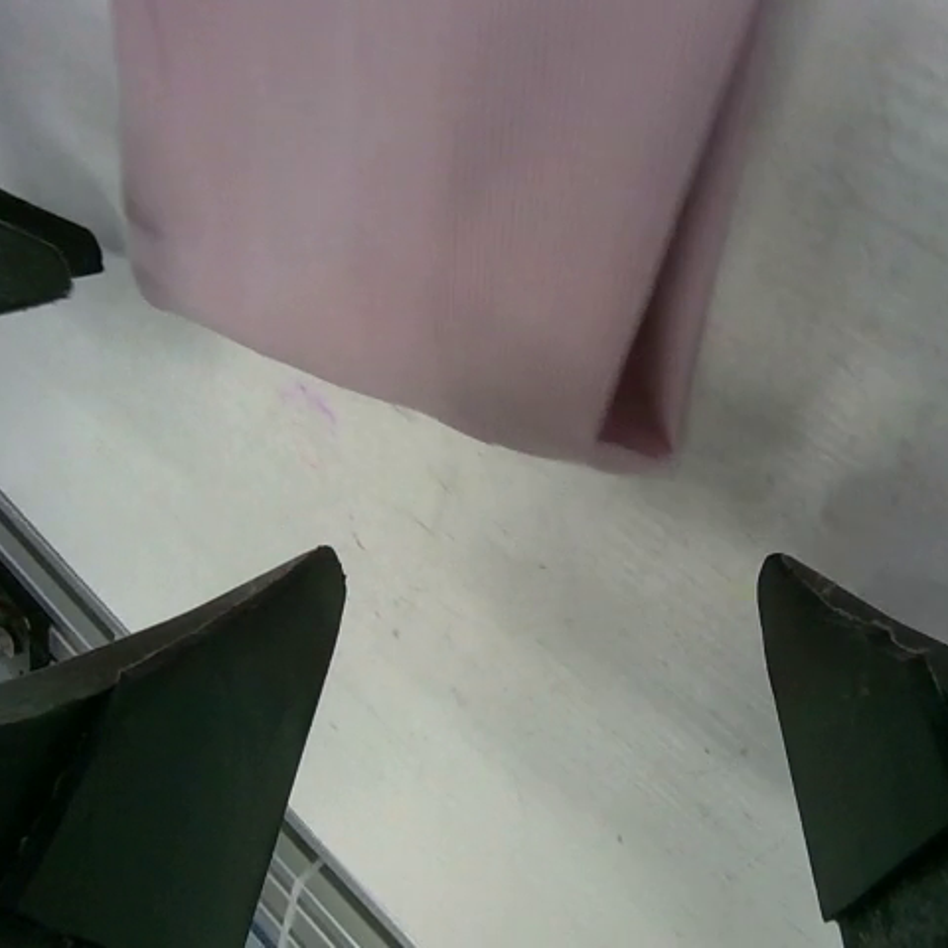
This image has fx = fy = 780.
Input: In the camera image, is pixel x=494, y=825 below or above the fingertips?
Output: below
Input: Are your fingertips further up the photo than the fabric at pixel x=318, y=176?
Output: no
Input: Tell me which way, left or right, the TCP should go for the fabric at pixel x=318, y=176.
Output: left
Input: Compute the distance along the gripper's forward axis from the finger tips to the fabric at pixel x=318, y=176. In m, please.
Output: 0.100m
